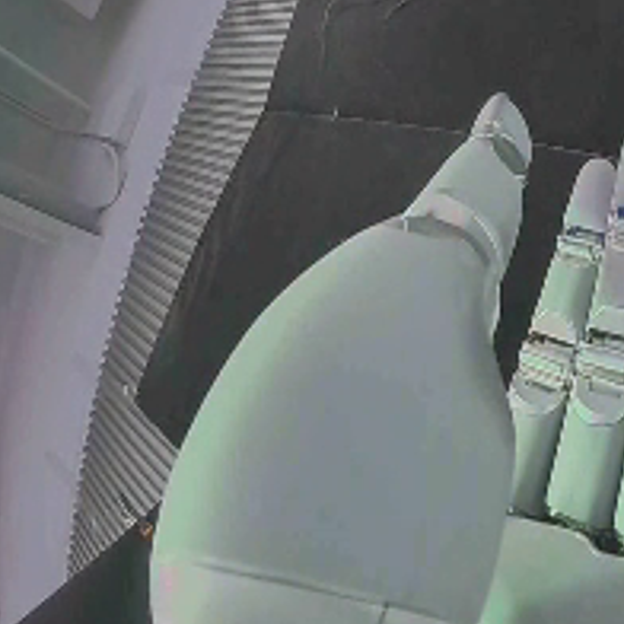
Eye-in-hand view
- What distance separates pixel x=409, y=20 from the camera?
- The depth is 85 cm.
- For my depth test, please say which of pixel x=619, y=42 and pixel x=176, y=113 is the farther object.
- Pixel x=176, y=113 sits farther back.
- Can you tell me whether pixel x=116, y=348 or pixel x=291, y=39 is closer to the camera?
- It's pixel x=291, y=39.
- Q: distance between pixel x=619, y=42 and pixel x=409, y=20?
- Approximately 46 cm.
